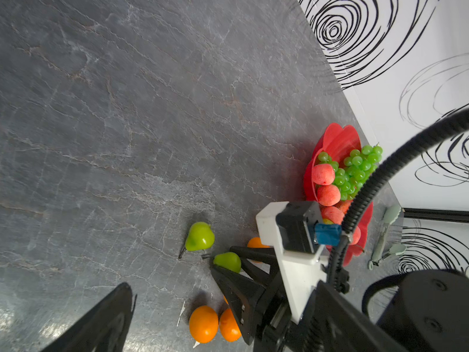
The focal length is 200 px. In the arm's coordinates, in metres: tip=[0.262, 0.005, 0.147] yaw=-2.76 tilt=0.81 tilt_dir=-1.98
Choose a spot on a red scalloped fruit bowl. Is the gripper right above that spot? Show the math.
Red scalloped fruit bowl: at (340, 140)
Spot straight below the gripper: (144, 237)
Gap right in the picture ≈ 0.389 m
Gap up in the picture ≈ 0.148 m
Picture right, in the arm's axes = (cos(yaw), sin(yaw)) = (cos(-2.76), sin(-2.76)) = (-0.928, -0.372)
Picture up, in the arm's axes = (-sin(yaw), cos(yaw)) = (0.372, -0.928)
Move = gap right × picture right + gap up × picture up = 0.389 × (-0.928, -0.372) + 0.148 × (0.372, -0.928) = (-0.306, -0.282) m
Target = tip + move = (0.262, 0.005) + (-0.306, -0.282) = (-0.044, -0.277) m
Distance to move = √((-0.306)² + (-0.282)²) = 0.416 m
Lined up (within 0.02 m)? 0.416 ≥ 0.02, so no
